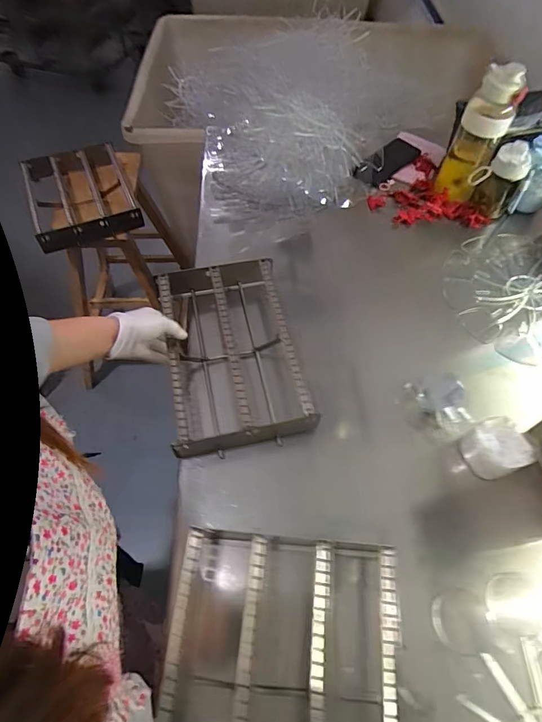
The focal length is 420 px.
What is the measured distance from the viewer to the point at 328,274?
3.897 feet

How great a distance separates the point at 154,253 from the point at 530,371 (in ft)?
3.914

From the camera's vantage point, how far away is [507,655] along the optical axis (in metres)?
0.495

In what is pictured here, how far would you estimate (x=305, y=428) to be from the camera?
615 mm

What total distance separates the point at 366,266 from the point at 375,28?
879mm

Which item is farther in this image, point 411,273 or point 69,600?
point 411,273

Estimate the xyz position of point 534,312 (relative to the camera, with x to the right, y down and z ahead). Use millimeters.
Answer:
(486, -90, 777)

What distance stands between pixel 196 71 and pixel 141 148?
292mm

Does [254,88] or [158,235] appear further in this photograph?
[158,235]

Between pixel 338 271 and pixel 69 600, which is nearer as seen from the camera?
pixel 69 600

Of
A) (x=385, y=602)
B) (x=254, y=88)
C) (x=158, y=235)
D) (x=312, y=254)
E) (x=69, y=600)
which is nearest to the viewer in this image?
(x=69, y=600)

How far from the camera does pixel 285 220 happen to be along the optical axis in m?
0.877

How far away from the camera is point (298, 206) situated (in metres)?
0.900

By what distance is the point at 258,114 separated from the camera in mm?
853

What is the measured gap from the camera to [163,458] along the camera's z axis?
142.3cm

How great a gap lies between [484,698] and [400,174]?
3.118ft

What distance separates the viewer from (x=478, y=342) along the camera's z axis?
2.487 ft

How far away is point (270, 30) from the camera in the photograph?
132.1 centimetres

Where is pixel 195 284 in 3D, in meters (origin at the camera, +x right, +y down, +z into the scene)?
(-0.132, -0.133, 0.733)

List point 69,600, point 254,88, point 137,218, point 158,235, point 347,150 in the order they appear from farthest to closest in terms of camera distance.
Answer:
point 158,235
point 137,218
point 347,150
point 254,88
point 69,600

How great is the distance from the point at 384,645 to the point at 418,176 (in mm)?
920

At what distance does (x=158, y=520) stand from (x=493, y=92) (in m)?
1.424

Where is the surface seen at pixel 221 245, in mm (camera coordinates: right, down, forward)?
(-112, -261, 950)
